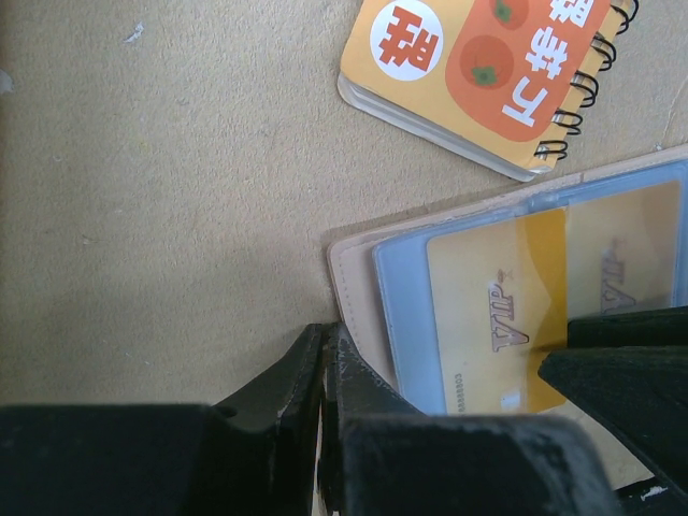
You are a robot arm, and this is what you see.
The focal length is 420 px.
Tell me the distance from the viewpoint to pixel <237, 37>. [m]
0.120 m
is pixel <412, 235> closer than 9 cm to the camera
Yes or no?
no
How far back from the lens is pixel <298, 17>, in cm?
12.2 cm
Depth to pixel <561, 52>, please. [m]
0.132 m
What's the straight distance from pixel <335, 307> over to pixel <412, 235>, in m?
0.037 m
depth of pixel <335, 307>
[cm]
15.1 cm
